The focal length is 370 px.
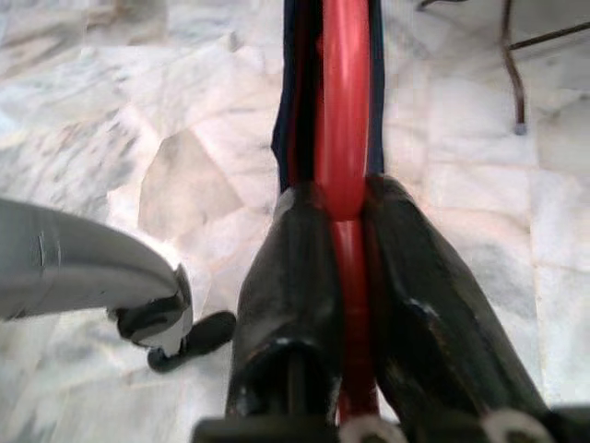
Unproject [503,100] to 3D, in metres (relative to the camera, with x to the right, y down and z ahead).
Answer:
(0.540, -0.302, 0.957)

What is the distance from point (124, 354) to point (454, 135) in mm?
933

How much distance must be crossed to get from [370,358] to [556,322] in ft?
2.82

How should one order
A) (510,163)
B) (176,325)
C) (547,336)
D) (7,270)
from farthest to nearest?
(510,163) > (547,336) > (176,325) > (7,270)

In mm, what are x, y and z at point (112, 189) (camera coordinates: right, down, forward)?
(-498, -74, 1012)

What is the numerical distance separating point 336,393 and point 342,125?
0.05 m

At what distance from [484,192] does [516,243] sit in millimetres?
133

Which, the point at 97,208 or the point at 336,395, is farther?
the point at 97,208

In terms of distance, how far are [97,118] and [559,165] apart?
1276 millimetres

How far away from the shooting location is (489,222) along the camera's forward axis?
0.83 meters

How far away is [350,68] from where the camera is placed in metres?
0.07

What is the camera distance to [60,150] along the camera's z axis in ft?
3.59

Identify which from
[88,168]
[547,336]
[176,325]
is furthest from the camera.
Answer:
[88,168]

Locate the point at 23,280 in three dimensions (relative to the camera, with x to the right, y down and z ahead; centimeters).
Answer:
(-21.0, 4.9, 28.7)

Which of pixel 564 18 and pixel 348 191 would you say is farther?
pixel 564 18

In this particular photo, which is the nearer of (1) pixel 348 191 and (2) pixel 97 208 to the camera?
(1) pixel 348 191

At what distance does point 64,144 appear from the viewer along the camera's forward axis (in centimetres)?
110.6

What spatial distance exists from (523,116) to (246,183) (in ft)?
2.34

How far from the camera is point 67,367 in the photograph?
2.711 feet

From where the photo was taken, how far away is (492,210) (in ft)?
2.76

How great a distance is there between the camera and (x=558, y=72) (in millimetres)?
978

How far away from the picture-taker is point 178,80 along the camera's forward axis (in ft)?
3.97

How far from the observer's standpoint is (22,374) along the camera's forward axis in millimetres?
833
